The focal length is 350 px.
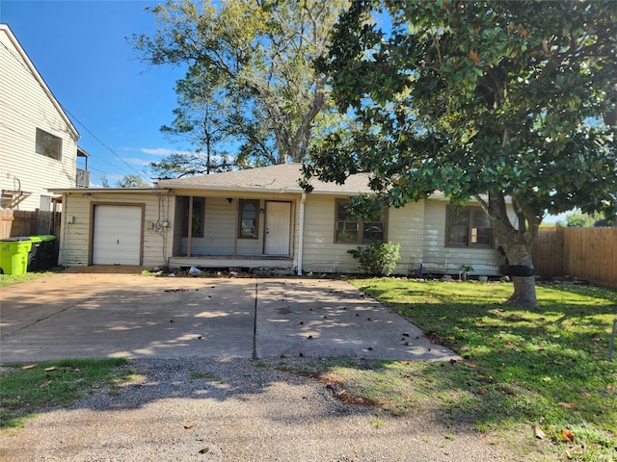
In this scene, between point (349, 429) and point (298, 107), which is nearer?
point (349, 429)

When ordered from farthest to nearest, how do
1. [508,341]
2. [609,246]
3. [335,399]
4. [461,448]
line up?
[609,246] → [508,341] → [335,399] → [461,448]

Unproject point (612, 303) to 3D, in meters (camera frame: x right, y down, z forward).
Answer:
(6.77, 1.62, 7.89)

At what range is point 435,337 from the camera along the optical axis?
5031 mm

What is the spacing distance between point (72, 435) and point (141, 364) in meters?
1.31

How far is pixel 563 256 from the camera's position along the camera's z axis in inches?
493

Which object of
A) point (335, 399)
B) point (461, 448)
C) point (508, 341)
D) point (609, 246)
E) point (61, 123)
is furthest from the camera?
point (61, 123)

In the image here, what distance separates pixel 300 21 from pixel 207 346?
714 inches

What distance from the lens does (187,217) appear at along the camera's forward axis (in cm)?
1312

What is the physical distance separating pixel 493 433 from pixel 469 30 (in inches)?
185

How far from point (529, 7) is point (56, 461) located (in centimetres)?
696

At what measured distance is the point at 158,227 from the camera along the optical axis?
447 inches

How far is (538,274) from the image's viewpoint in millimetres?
12547

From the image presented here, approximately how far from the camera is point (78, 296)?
7211 mm

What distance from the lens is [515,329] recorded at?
544cm

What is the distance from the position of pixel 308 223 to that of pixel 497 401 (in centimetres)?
876

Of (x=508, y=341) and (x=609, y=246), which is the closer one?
(x=508, y=341)

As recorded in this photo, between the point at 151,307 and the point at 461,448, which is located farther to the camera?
the point at 151,307

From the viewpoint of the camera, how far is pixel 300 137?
20.2 m

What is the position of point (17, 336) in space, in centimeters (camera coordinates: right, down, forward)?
(-378, 137, 461)

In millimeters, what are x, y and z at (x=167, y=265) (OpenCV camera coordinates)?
(-4559, 1105, 11445)

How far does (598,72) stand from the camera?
17.2 ft

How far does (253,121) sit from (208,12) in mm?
6047
